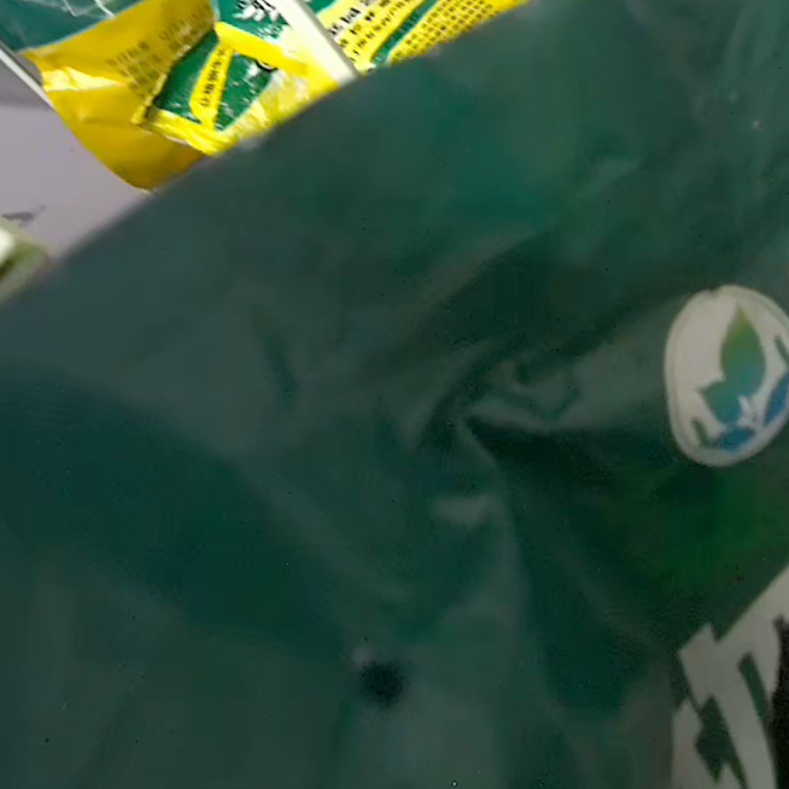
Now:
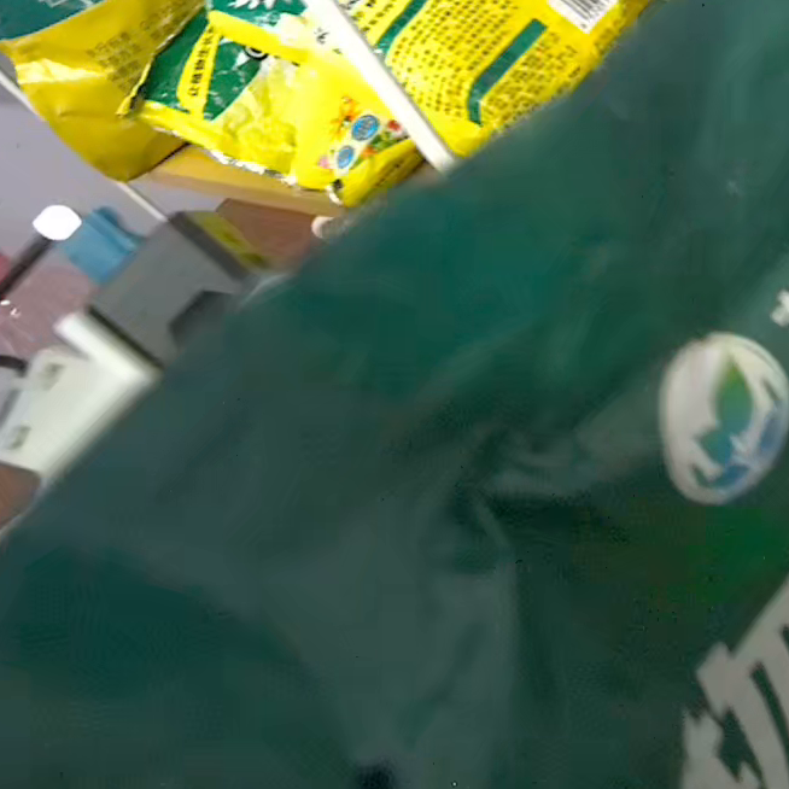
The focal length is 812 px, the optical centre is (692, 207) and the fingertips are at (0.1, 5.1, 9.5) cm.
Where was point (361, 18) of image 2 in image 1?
[359, 31]
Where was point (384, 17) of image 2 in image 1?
[381, 31]
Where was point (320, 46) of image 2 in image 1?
[314, 60]
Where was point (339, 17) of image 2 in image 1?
[319, 34]
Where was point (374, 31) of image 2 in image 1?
[370, 45]
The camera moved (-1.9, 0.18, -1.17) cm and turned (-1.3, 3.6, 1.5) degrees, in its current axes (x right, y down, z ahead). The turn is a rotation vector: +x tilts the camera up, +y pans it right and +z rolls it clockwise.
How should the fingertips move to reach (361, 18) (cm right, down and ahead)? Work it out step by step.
Match in image 1: (359, 31)
Lens distortion: small
With the camera's turn undone = (359, 31) rotated by (1.3, -3.6, -1.5) degrees = (291, 16)
Disparity in x = 291 - 361 = -70 px
Pixels from centre = 291 - 692 = -401 px
Depth = (focal length * move right - pixels from centre * move ahead) / disparity = (812 * (-1.9) - (-401) * (-1.17)) / (-70) = (-1542.8 - 469.17) / (-70) = -2011.97 / (-70) = 28.7 cm
Right of the camera: about -11.7 cm
Down from the camera: about -6.2 cm
From the fingertips = (right, down, depth) - fingertips = (-11.7, -6.2, 28.7) - (0.1, 5.1, 9.5) = (-11.8, -11.3, 19.2) cm
Between the fingers? no
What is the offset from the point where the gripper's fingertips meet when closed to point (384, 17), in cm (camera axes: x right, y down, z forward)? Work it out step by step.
Match in image 1: (381, 31)
Lens distortion: small
With the camera's turn undone = (381, 31) rotated by (1.3, -3.6, -1.5) degrees = (314, 16)
Disparity in x = 314 - 384 = -70 px
Pixels from centre = 314 - 692 = -378 px
Depth = (focal length * move right - pixels from centre * move ahead) / disparity = (812 * (-1.9) - (-378) * (-1.17)) / (-70) = (-1542.8 - 442.26) / (-70) = -1985.06 / (-70) = 28.4 cm
Right of the camera: about -10.8 cm
Down from the camera: about -6.2 cm
From the fingertips = (right, down, depth) - fingertips = (-10.8, -6.2, 28.4) - (0.1, 5.1, 9.5) = (-10.9, -11.3, 18.9) cm
Between the fingers? no
